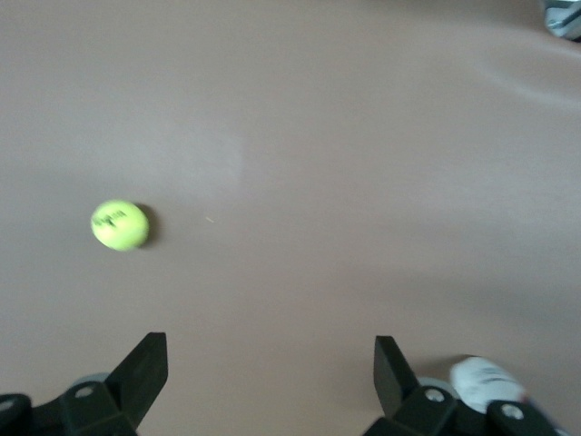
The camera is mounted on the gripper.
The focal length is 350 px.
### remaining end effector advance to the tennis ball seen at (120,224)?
31 cm

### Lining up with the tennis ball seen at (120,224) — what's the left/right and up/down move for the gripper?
left by 22 cm, then up by 3 cm

